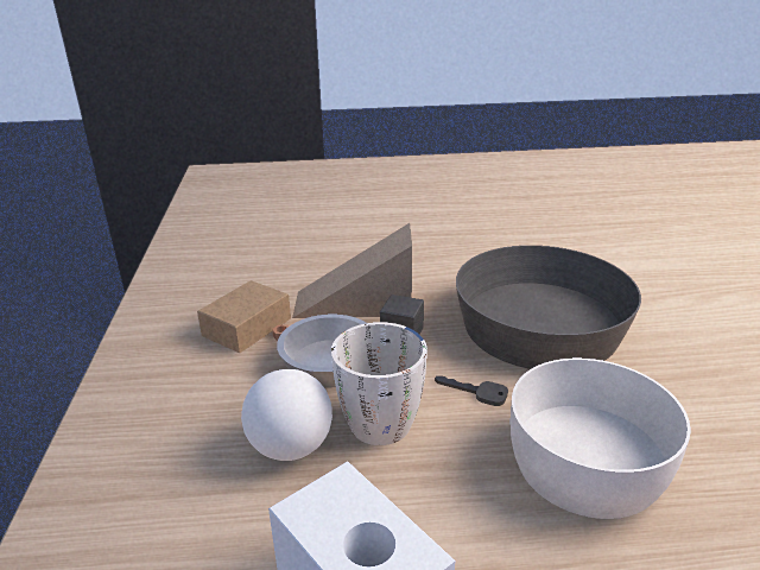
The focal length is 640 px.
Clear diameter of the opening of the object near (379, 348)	2.1 inches
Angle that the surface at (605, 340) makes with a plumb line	13 degrees
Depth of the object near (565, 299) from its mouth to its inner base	1.3 inches
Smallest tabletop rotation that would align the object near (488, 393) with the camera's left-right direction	25 degrees
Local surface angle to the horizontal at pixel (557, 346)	78 degrees
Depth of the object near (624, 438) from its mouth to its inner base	1.3 inches
